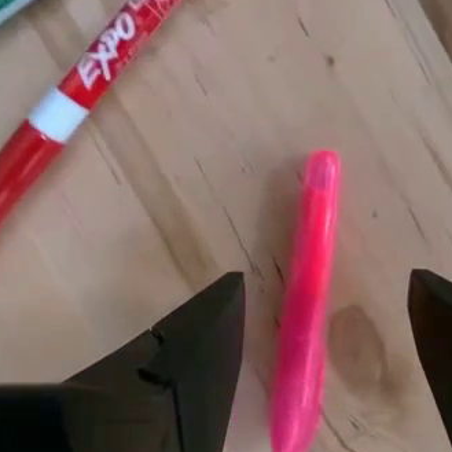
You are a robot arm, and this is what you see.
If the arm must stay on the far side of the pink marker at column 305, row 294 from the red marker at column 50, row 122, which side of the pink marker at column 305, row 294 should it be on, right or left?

Right.

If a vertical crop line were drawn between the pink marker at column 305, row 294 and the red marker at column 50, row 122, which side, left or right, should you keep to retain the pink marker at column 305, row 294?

Right.

